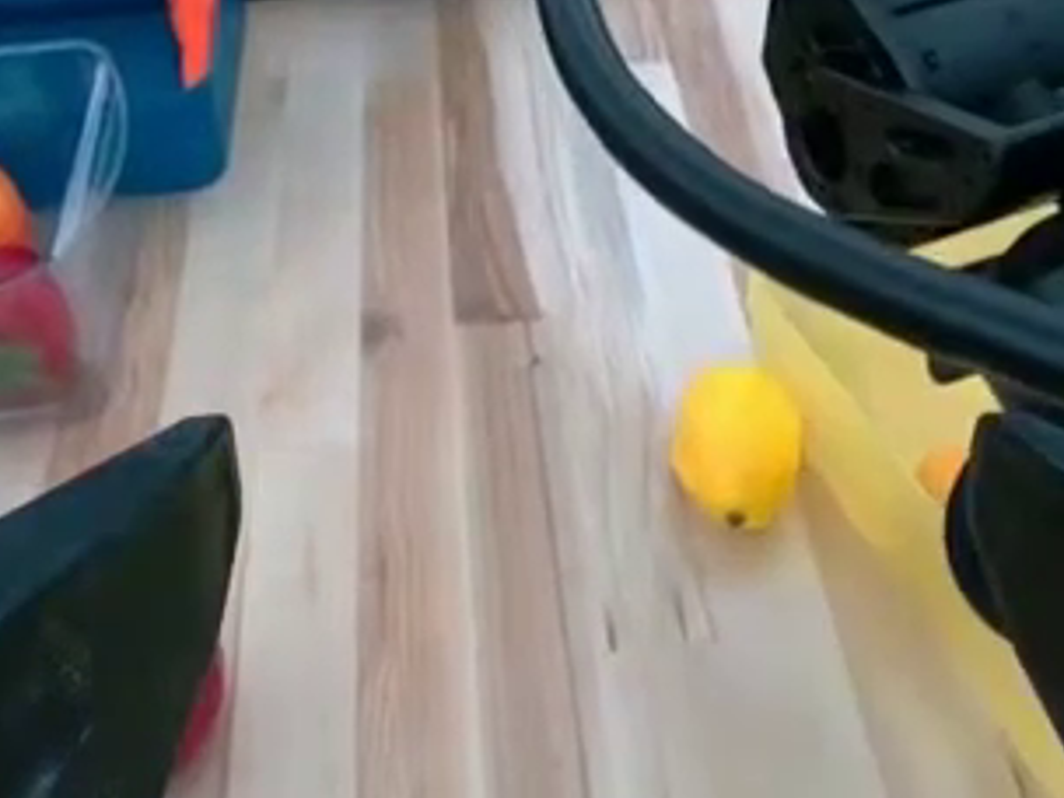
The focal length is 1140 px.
camera depth of the yellow lemon seen at (740, 432)	42.5cm.
the yellow lemon seen at (740, 432) aperture needed	4.9cm.
